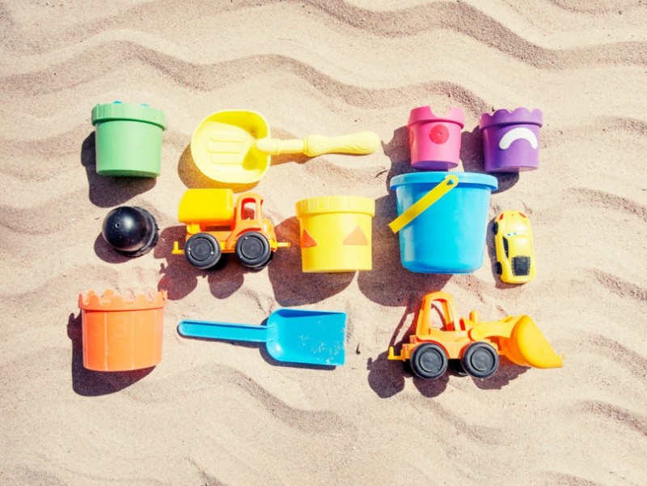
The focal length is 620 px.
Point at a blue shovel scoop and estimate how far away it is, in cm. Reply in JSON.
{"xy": [284, 334], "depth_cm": 69.9}
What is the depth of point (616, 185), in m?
0.711
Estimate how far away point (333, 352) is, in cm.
69.2
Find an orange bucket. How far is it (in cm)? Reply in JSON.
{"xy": [121, 330], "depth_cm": 63.5}
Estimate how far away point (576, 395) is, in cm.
69.3
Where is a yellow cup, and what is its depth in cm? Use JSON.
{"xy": [336, 233], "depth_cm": 63.9}
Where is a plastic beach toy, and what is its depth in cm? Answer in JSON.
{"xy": [255, 146], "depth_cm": 69.7}
